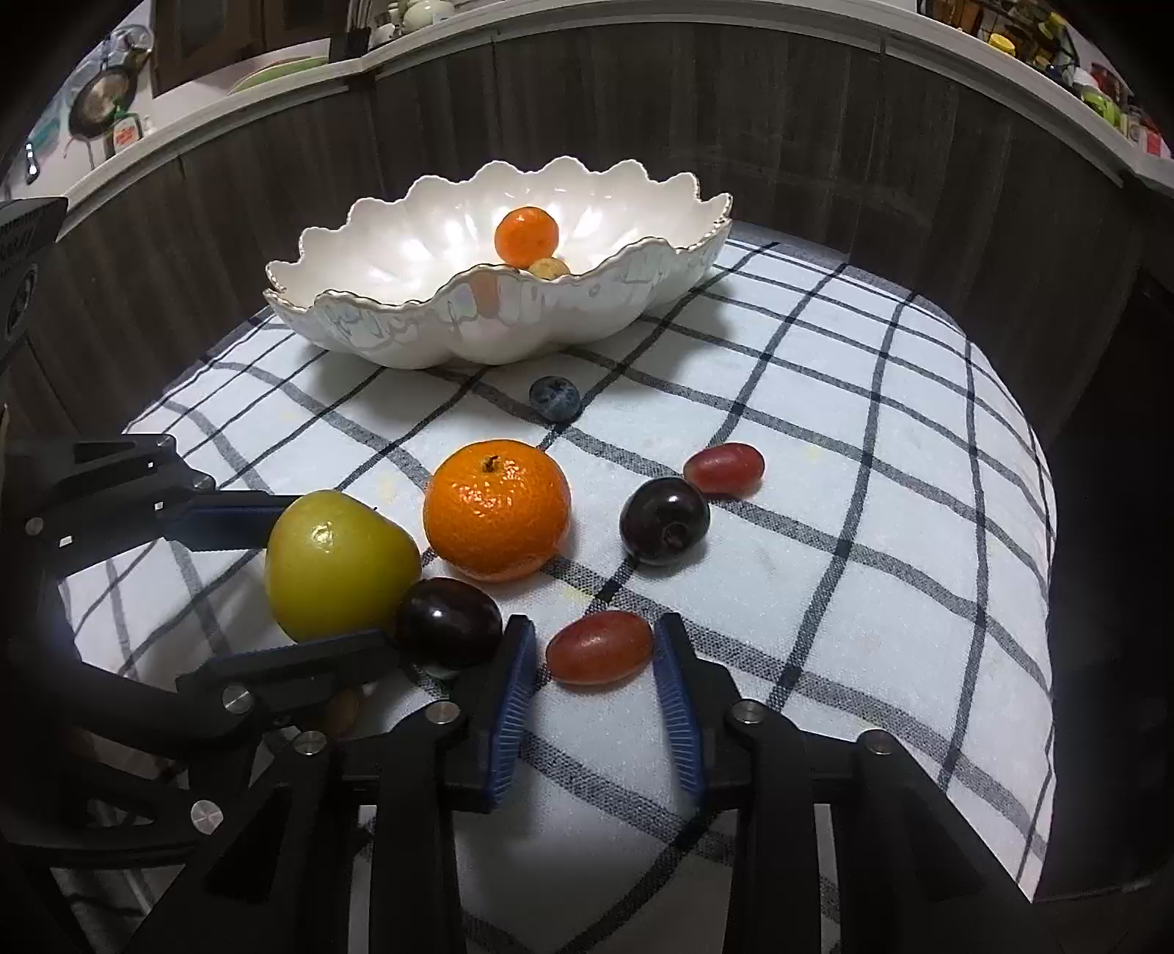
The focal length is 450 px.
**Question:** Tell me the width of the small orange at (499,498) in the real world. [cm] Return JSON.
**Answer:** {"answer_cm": 4}

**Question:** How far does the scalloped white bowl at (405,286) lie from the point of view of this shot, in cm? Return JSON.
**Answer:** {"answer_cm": 28}

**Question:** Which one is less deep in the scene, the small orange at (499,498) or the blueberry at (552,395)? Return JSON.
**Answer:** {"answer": "small orange"}

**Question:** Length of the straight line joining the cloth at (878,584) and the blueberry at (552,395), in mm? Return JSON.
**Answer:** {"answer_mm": 144}

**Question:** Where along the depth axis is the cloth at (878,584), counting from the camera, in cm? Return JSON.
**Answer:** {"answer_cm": 13}

